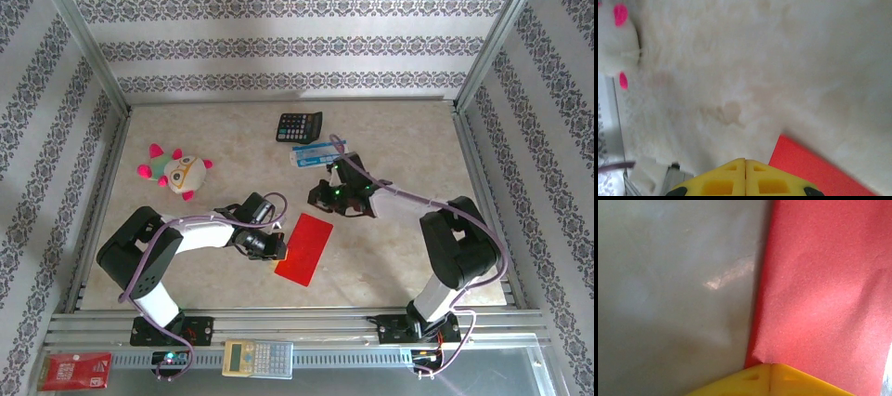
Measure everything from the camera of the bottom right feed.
Input: How far must the end effector move forward until its tips are level with the red paper located at x=850, y=256?
Output: 2.4cm
Input: Would you say the red paper located at x=850, y=256 is left or right of the gripper?
Output: right
